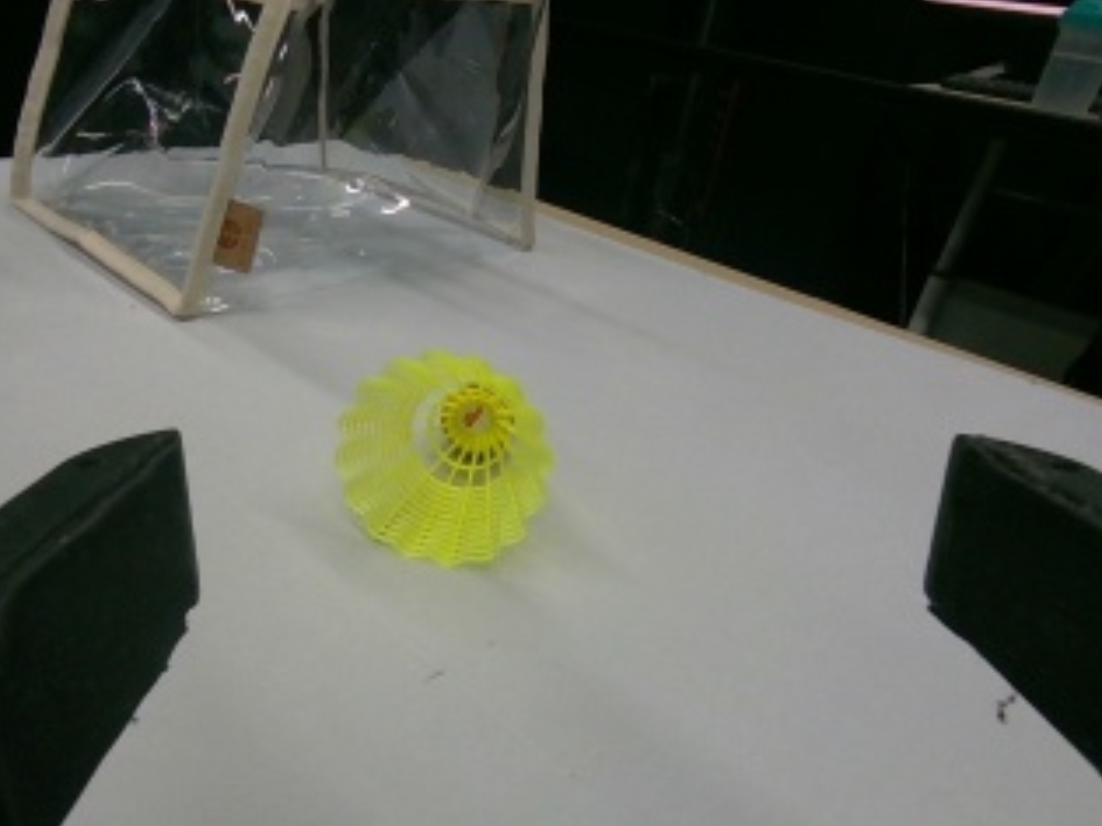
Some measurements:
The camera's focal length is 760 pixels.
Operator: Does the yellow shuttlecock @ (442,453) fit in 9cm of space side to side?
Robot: yes
